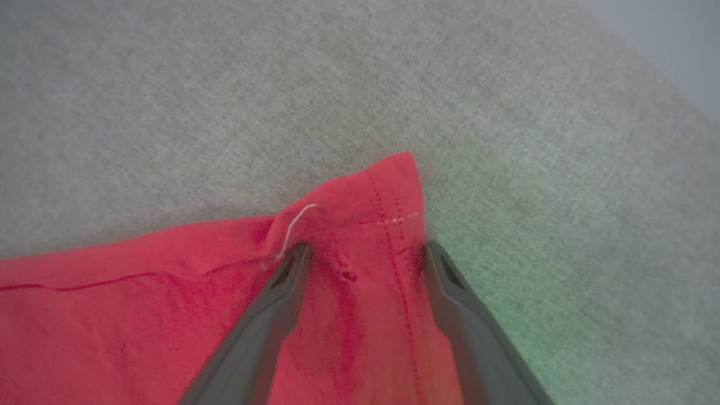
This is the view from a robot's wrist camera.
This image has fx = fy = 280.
Q: distance between point [367, 371] and point [672, 227], in mm?
=> 142
camera to point [176, 378] distance pls
Measure in mm.
=> 103
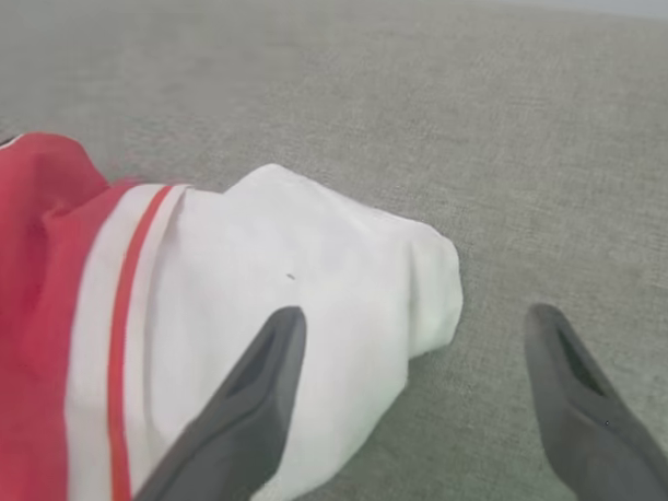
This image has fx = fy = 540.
Q: distance between point [154, 88] and point [654, 479], in mm?
=> 315
camera to point [154, 88] distance pls
Measure in mm.
=> 319
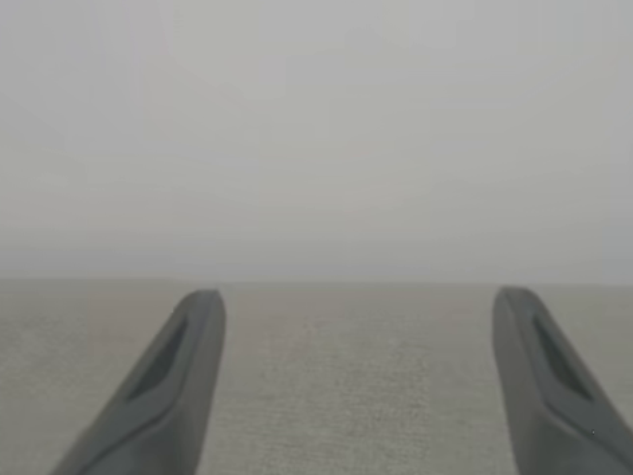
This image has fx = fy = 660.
Q: distance between point [55, 317] and point [6, 89], in mm?
=> 242
camera to point [177, 373] distance pls
Measure in mm.
=> 92
